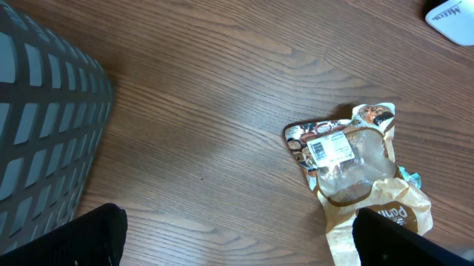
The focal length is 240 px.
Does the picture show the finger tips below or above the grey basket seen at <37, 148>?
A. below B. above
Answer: A. below
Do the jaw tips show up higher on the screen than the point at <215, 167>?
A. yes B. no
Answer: B. no
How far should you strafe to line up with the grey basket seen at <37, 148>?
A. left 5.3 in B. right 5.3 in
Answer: A. left 5.3 in
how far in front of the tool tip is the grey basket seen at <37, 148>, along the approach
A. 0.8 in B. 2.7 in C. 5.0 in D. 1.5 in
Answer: B. 2.7 in
